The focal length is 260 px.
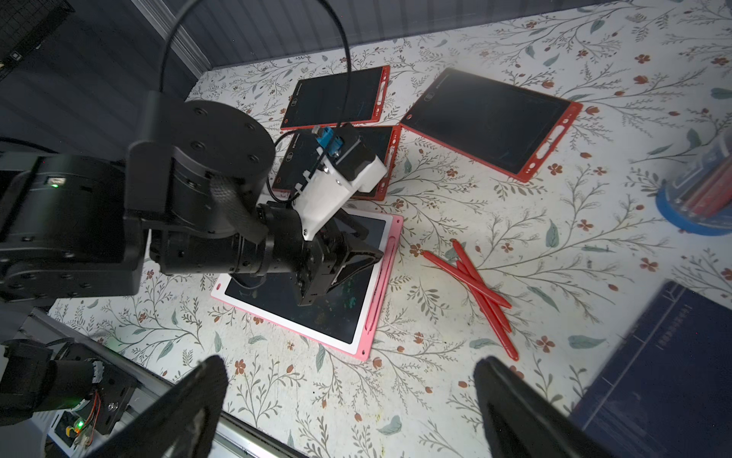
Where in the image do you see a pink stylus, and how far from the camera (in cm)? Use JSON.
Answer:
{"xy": [375, 308], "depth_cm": 33.2}

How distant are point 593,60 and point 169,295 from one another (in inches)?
30.52

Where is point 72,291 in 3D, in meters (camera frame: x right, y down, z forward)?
(-0.174, 0.038, 0.158)

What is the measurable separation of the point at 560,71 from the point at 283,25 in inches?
24.31

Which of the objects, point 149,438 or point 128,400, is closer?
point 149,438

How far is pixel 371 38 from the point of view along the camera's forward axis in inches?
24.22

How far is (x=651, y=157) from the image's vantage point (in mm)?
308

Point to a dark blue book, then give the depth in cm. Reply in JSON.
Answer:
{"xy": [653, 377], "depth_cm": 22.5}

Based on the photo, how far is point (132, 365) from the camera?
1.356 feet

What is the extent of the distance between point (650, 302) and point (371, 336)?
0.29 meters

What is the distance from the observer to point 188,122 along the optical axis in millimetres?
141

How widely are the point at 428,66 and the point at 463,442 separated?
543 millimetres

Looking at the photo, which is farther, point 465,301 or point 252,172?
point 465,301

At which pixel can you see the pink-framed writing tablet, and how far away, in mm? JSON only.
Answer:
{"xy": [362, 328], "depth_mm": 326}

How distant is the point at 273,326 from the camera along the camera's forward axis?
36.7cm

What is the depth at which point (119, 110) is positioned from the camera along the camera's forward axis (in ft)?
2.15

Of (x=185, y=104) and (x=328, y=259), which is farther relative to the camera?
(x=328, y=259)

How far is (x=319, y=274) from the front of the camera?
22.6 centimetres

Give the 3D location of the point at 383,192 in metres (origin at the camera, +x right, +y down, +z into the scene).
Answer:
(0.044, -0.048, 0.404)

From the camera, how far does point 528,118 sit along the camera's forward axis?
379 millimetres
